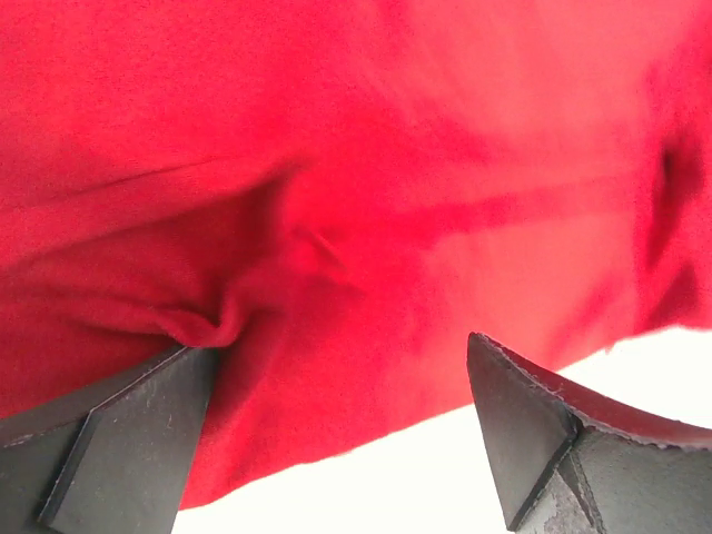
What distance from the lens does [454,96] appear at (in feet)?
0.51

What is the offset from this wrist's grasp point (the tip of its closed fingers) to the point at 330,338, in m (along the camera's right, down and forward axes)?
(-0.003, -0.001, 0.002)

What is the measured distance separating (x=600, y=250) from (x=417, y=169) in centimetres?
12.8

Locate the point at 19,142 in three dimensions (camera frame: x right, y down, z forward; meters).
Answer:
(-0.081, -0.030, 0.101)

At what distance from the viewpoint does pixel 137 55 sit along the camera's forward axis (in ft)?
0.36

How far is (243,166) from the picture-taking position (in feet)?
0.41

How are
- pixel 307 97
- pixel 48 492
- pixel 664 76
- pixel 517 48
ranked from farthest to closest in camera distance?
1. pixel 664 76
2. pixel 517 48
3. pixel 307 97
4. pixel 48 492

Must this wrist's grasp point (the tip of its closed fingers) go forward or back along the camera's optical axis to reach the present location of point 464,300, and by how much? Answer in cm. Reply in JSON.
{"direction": "forward", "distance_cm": 3.2}

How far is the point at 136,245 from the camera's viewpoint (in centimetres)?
12.1

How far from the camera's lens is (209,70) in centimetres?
11.7

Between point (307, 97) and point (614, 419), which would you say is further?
point (307, 97)

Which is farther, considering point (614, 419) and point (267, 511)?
point (267, 511)

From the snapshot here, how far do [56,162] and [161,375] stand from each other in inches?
2.29

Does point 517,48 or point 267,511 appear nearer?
point 517,48

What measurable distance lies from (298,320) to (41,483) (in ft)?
0.28

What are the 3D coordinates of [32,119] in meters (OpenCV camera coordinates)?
(-0.078, -0.036, 0.101)

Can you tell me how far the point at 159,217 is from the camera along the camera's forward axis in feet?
0.39

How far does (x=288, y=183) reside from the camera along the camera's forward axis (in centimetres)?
13.4

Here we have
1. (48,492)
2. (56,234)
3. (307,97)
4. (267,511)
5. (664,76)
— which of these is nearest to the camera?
(48,492)

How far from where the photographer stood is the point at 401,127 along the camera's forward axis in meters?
0.15

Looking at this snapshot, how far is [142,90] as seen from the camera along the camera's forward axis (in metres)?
0.11

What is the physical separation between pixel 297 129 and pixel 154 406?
85 mm

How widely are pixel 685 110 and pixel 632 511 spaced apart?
0.793 feet

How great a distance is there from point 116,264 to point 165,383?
0.120ft

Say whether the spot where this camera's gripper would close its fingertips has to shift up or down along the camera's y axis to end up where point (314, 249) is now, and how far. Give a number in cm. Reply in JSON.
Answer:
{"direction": "up", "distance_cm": 3.1}

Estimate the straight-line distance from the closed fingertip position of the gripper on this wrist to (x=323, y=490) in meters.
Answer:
0.09

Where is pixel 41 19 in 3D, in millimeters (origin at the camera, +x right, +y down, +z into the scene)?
(-74, -58, 99)
